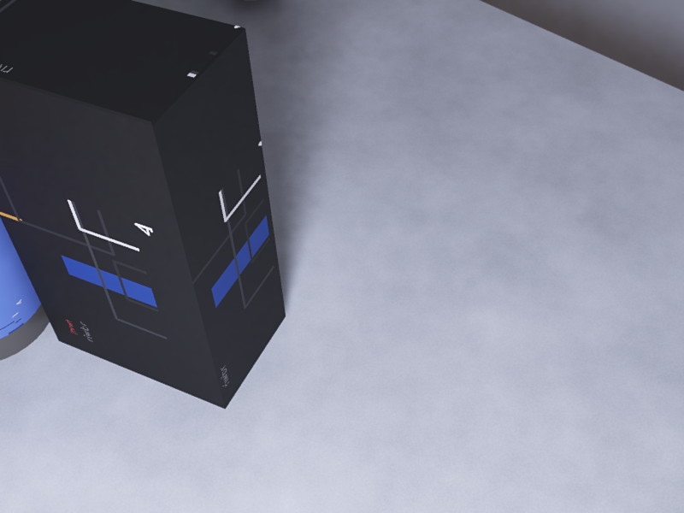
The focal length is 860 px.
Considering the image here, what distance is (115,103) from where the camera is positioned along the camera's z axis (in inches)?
11.14

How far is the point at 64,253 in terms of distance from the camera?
363 millimetres

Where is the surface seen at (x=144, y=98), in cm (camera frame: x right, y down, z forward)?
(-6.5, -5.2, 28.4)

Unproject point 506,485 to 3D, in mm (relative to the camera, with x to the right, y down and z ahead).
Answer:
(71, 99, 370)

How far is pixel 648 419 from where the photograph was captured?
38.9 centimetres

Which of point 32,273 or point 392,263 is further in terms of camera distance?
point 392,263

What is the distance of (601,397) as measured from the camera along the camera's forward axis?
1.306 ft

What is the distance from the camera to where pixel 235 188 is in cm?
34.2

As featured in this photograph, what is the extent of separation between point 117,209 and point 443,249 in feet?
0.659

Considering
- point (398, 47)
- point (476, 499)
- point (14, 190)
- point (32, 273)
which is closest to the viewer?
point (14, 190)

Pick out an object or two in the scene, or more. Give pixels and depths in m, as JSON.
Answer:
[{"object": "box", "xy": [139, 187], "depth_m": 0.303}]

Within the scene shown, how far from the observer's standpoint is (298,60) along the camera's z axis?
58.8 cm

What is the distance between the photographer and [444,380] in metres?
0.407

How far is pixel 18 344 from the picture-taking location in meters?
0.426

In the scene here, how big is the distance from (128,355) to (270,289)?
7.4 cm

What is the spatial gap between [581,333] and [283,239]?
166 millimetres

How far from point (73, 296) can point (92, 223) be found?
0.216 ft
